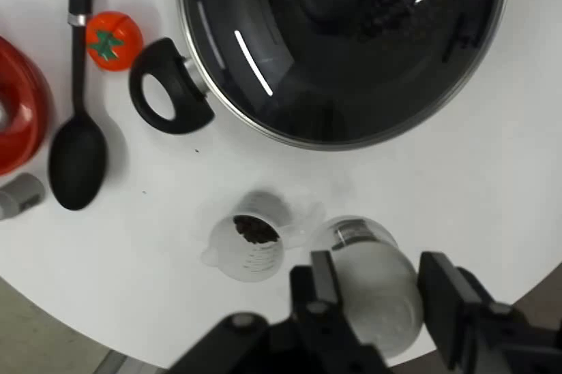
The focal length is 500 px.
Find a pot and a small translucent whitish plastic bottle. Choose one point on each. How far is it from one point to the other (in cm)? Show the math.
Pot: at (333, 62), depth ≈ 51.7 cm
Small translucent whitish plastic bottle: at (376, 272), depth ≈ 15.8 cm
Gap in the image plane ≈ 19.0 cm
Depth gap = 51.7 - 15.8 = 35.9 cm
Straight-line distance = sqrt(gap in the image plane^2 + depth gap^2) = sqrt(19.0^2 + 35.9^2) = 40.6 cm
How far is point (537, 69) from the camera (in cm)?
48.0
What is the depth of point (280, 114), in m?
0.533
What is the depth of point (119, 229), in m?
0.654
